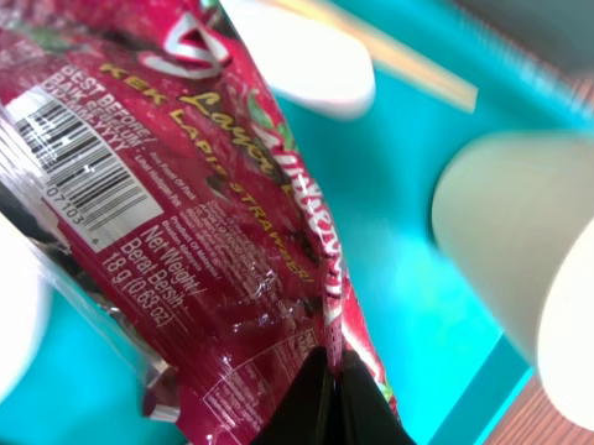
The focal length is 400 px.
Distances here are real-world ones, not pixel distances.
Prompt: what is distance between pixel <425, 151> and pixel <421, 48>
No need to be exact.
Response: Roughly 0.04 metres.

Prompt: the depth at pixel <421, 48>? No need to be exact.
Response: Roughly 0.13 metres.

Prompt: I need to know if pixel <62, 364> is closer than 0.1 metres to the camera. (yes/no)
Response: No.

Prompt: i need the depth for pixel <452, 176>
No need to be exact.
Response: Roughly 0.14 metres.

Prompt: Does pixel <303, 36> fall at a range of less than 0.2 metres from the camera? (yes/no)
Response: Yes.

Prompt: From the camera's point of view, is pixel <425, 151> or pixel <467, 29> farther away?
Response: Pixel <425, 151>.

Prompt: Can you tell how far pixel <434, 148> is from the camera? No need to be exact.
Response: Roughly 0.14 metres.

